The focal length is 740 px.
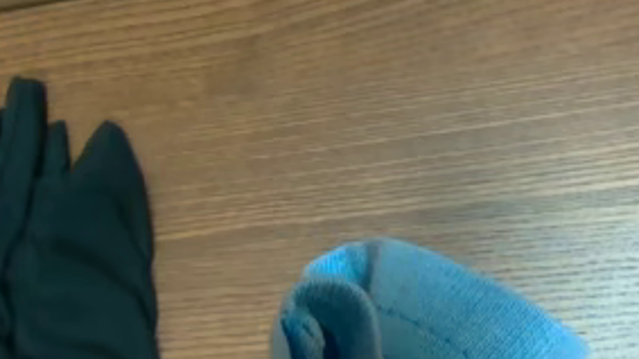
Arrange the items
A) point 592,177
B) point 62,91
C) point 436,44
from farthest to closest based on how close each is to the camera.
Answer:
point 62,91 → point 436,44 → point 592,177

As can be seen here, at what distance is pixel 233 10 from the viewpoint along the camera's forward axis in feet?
1.527

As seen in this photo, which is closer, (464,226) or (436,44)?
(464,226)

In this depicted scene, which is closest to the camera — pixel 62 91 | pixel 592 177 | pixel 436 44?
pixel 592 177

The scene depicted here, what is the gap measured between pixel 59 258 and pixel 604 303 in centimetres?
30.1

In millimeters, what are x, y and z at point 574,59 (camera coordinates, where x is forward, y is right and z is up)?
(411, 144, 67)

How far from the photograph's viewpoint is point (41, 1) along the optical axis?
49.6cm

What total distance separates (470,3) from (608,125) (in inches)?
4.23

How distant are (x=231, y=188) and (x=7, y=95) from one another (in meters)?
0.156

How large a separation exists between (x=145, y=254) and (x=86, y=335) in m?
0.055

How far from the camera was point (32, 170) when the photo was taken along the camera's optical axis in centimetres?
44.8

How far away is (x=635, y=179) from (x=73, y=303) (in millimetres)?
317

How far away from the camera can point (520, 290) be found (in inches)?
15.17

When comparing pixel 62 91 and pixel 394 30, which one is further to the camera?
pixel 62 91

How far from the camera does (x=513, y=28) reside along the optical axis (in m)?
0.423

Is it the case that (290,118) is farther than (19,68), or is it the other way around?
(19,68)

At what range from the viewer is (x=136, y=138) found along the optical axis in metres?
0.457

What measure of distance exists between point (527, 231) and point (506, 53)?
0.343ft

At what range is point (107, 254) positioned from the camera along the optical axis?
16.70 inches

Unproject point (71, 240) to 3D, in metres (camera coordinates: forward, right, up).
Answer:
(0.428, -0.143, -0.035)

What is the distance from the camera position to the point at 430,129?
0.418 meters

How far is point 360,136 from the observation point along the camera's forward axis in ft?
1.400

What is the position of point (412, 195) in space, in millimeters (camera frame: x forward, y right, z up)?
(411, 52, -9)
